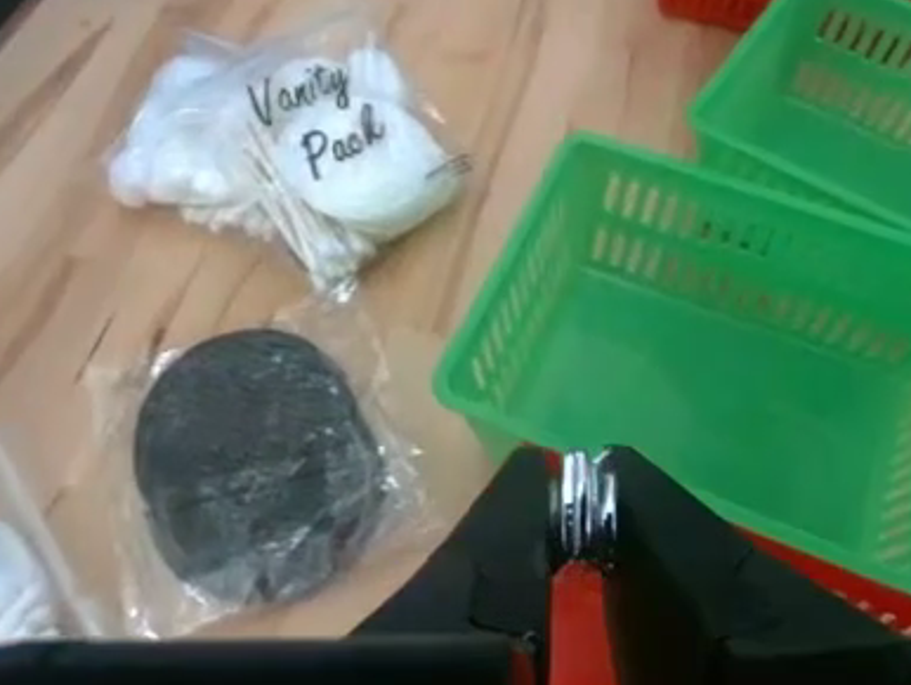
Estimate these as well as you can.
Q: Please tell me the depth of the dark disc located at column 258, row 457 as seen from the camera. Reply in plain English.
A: The dark disc located at column 258, row 457 appears at a camera distance of 9.7 inches.
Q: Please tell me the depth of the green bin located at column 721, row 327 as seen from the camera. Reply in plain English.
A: The green bin located at column 721, row 327 appears at a camera distance of 11.4 inches.
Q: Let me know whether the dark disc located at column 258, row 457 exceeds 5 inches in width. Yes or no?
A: No.
